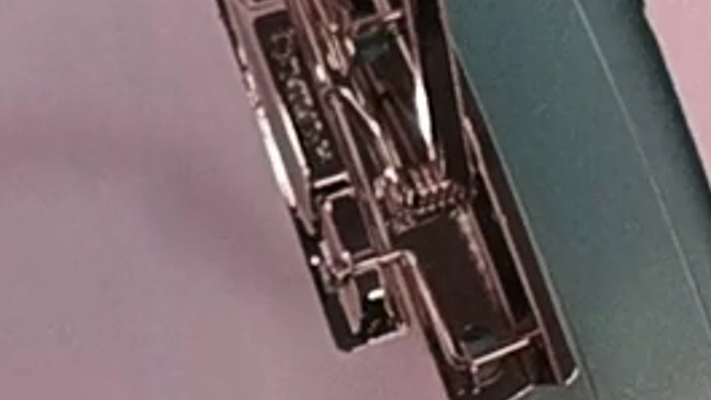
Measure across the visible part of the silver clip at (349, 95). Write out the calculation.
Actual size ≈ 2.8 cm
Edge pixels: (259, 123), (457, 63)
Size in the image = √((457 - 259)² + (123 - 63)²) = 207 px
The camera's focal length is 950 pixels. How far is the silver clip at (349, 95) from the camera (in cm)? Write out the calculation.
Distance = focal length · actual size / size in the image = 950 · 2.8 / 207 = 12.9 cm
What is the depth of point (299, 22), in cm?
13.0
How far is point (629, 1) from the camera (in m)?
0.129
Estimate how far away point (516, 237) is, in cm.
12.4
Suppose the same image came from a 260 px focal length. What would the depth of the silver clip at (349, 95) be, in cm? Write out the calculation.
Distance = focal length · actual size / size in the image = 260 · 2.8 / 207 = 3.5 cm
